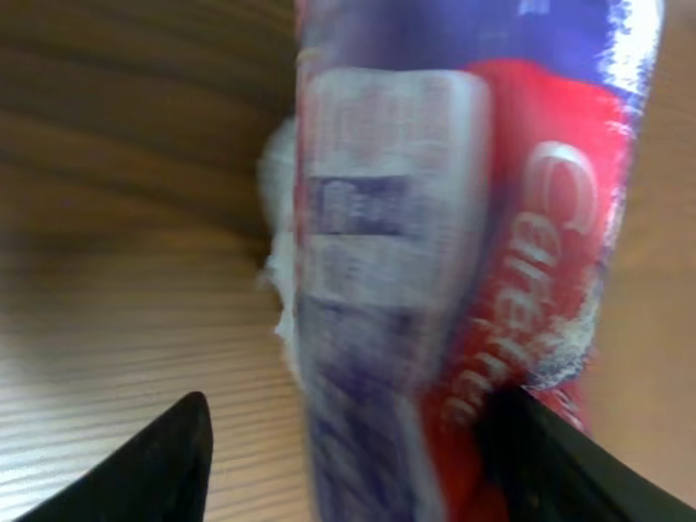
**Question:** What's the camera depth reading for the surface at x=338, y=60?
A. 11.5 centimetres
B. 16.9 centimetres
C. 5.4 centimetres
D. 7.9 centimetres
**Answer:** D

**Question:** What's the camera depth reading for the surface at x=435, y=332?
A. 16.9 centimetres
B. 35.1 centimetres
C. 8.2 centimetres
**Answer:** C

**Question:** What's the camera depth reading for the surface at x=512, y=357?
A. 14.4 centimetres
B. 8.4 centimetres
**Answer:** B

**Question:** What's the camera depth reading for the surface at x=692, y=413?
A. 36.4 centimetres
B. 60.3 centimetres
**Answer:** A

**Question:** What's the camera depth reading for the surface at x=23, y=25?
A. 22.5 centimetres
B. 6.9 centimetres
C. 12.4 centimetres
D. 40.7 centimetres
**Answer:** C

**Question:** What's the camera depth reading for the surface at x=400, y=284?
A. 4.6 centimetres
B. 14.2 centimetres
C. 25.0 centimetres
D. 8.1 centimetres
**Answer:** D

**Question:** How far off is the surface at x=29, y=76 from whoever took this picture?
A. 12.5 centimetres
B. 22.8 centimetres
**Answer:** A

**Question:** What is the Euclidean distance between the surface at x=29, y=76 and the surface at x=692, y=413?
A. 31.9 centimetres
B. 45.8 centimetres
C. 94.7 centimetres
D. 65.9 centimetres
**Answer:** B

